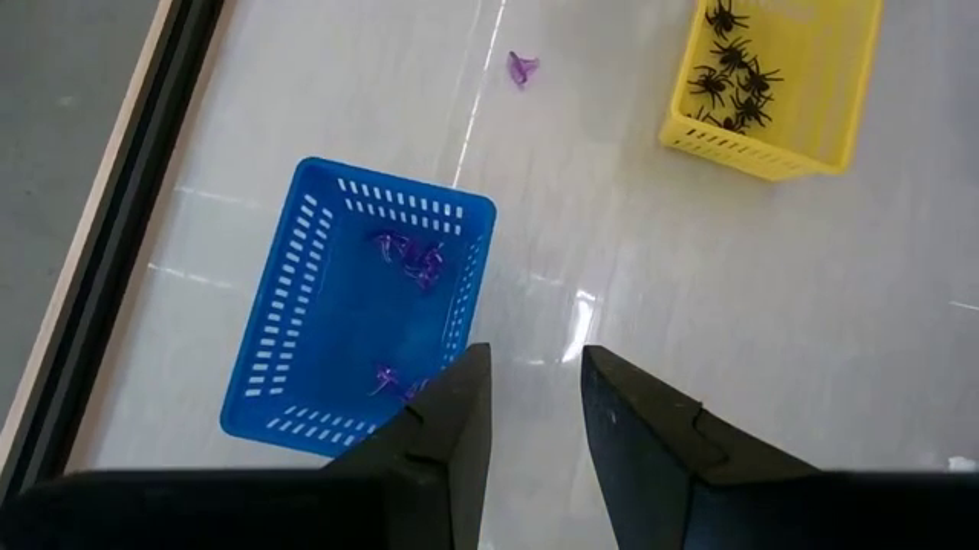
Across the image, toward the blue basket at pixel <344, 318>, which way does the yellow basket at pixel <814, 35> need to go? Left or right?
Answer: Left
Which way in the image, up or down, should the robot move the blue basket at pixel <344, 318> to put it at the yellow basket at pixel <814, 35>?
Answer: Up
